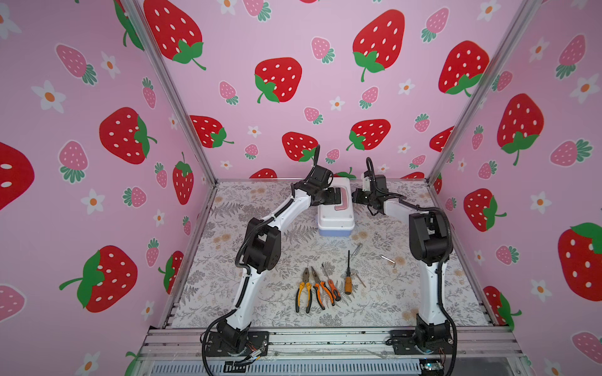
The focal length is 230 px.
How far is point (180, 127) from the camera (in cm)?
98.0
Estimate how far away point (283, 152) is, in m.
1.145
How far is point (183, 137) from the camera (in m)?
1.016
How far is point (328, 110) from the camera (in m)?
0.979
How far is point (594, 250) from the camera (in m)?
0.549
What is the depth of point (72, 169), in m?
0.533
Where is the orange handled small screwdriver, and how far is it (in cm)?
(335, 294), 84.0 cm
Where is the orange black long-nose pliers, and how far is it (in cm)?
(317, 286), 86.9 cm
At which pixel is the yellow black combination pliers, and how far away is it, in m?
(306, 273), 0.902 m
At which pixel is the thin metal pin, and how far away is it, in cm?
(355, 274), 90.8 cm
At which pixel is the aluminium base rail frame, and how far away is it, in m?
(487, 352), 0.741 m
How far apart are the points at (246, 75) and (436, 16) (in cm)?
67.3
